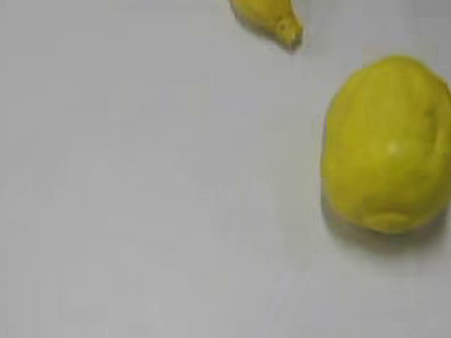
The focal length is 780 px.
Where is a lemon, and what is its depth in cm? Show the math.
Location: (391, 143)
Edge pixels: (381, 230), (402, 55)
Size in pixels = √((402 - 381)² + (230 - 55)²) = 176 px
Real size ≈ 8.3 cm
Depth = focal length · real size / size in pixels = 780 · 8.3 / 176 = 36.8 cm
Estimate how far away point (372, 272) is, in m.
0.382
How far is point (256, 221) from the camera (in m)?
0.401
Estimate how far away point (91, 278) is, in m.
0.390
